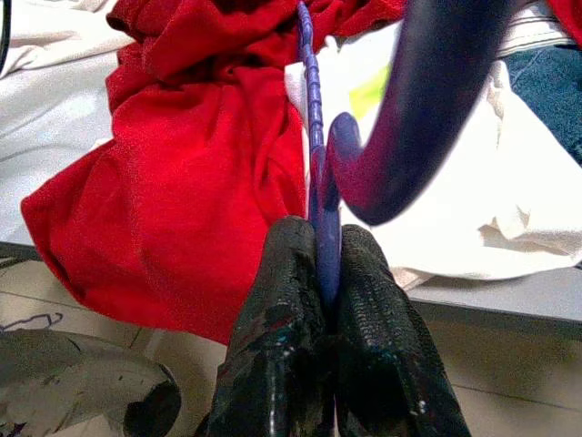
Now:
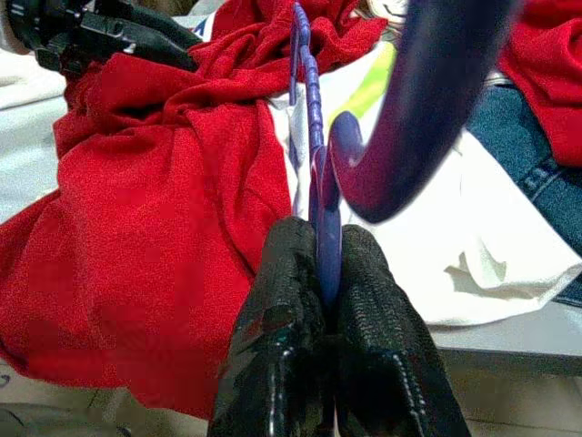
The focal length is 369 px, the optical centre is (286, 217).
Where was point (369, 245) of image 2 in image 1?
on the gripper
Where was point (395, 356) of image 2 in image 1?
on the gripper
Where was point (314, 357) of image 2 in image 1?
on the gripper
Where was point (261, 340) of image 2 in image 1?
on the gripper
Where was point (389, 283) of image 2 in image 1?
on the gripper
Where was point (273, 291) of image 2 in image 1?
on the gripper
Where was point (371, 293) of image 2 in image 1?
on the gripper
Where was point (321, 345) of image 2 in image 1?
on the gripper
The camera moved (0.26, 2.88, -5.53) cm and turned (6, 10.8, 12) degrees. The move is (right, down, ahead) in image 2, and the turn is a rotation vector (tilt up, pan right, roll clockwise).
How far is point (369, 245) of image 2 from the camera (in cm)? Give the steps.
Match in image 1: it moves with the camera, so can't triangulate
Estimated depth ~ 7.8 cm
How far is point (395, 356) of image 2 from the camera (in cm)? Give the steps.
Match in image 1: it moves with the camera, so can't triangulate
Estimated depth ~ 5.5 cm
